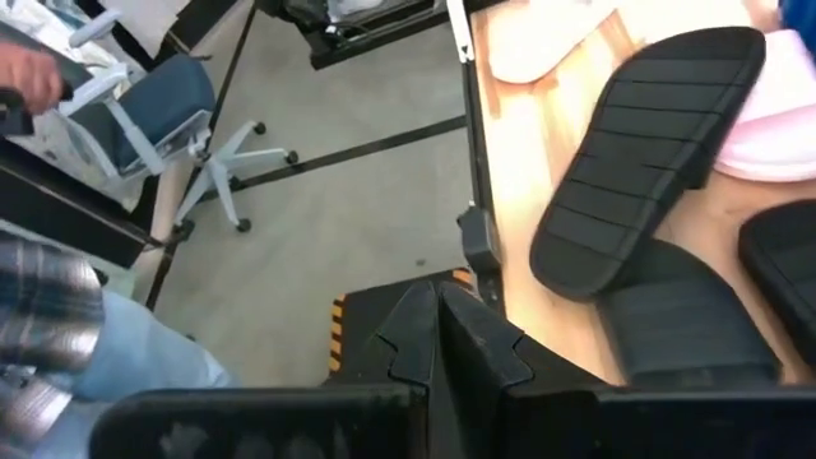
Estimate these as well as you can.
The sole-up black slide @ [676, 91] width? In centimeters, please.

10.2

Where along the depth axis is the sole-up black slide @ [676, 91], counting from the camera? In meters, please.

0.335

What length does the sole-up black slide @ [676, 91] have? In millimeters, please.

251

